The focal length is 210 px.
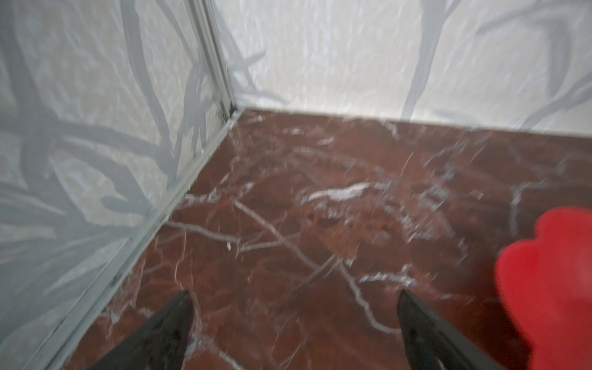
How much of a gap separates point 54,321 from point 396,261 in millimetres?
394

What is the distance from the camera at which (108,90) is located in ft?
0.874

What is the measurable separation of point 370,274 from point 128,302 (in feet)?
0.817

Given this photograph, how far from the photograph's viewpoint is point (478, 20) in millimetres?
305

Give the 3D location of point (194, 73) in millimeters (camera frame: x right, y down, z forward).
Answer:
(-193, -199, 398)

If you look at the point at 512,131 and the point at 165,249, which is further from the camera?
the point at 512,131

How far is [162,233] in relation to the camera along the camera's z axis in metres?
0.259

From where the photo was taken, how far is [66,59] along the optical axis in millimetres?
223

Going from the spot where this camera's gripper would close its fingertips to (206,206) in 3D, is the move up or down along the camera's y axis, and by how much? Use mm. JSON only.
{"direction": "up", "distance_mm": 22}

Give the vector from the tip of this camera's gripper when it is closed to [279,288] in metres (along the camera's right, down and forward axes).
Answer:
(-0.015, 0.049, 0.118)

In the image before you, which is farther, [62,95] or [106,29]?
[106,29]

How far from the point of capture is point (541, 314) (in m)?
0.171

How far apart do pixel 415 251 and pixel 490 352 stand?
0.290 ft

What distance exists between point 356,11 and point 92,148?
0.418m

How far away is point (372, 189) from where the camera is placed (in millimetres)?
289

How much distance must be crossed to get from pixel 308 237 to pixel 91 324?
8.92 inches

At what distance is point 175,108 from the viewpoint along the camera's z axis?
1.215 feet

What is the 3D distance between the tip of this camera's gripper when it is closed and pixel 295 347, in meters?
0.119

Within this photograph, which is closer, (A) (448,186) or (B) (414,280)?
(B) (414,280)

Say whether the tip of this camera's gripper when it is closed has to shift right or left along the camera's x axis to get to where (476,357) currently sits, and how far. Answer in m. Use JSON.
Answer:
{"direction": "right", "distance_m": 0.052}

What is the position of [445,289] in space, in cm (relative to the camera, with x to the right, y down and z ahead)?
(14.7, 9.6, 20.2)

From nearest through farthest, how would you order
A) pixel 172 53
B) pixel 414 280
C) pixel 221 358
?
pixel 221 358 < pixel 414 280 < pixel 172 53

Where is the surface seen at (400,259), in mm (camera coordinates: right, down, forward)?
(114, 76, 224)

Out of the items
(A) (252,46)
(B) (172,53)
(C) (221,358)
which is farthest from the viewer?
(A) (252,46)

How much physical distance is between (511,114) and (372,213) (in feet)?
1.138

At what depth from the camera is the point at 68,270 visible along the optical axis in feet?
0.810

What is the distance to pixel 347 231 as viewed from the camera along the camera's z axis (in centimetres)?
25.0
